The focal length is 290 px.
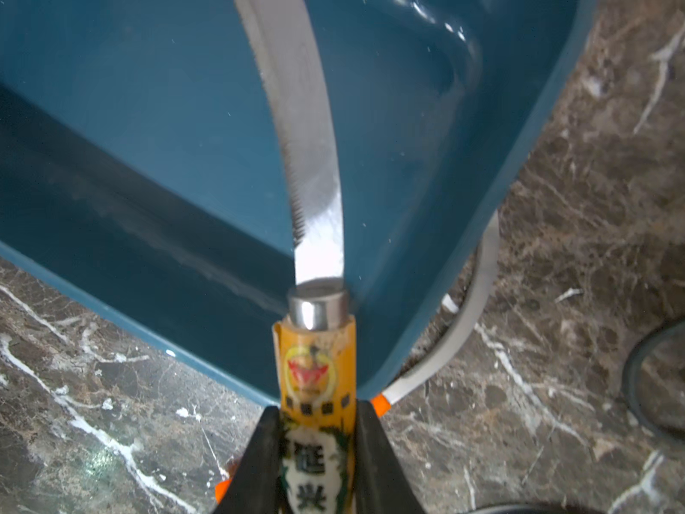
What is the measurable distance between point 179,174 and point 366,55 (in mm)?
146

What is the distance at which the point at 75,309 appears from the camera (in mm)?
207

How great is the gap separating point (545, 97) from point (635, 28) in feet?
0.454

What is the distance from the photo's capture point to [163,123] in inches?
7.42

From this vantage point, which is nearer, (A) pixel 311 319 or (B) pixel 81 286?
(A) pixel 311 319

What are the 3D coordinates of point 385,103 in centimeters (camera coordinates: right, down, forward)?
(2.7, -9.3, 18.9)

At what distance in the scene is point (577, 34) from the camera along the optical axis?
127 mm

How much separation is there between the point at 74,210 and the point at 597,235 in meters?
0.359

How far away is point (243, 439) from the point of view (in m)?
0.221

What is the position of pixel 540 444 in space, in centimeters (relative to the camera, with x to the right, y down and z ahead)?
(14.4, 12.9, 22.6)

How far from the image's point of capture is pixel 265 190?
0.194 meters

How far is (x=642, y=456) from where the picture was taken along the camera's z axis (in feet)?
0.747

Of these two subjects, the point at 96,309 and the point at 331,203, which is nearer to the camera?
the point at 331,203

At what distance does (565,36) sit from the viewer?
0.128 meters

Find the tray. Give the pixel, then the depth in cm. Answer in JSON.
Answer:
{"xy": [108, 112], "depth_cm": 18.7}

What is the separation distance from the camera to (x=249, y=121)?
0.620ft

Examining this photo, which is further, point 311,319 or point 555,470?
point 555,470

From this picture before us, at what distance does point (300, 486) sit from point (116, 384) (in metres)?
0.232
